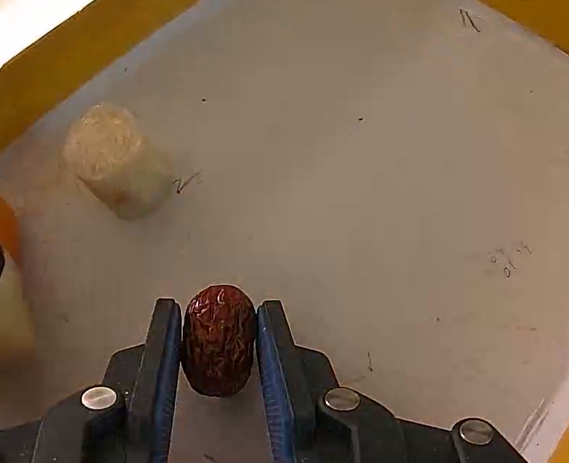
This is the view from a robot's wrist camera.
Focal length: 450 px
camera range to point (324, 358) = 9.7 cm.
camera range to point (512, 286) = 13.6 cm.
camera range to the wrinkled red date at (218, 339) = 11.3 cm.
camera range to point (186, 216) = 15.2 cm.
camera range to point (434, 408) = 12.1 cm.
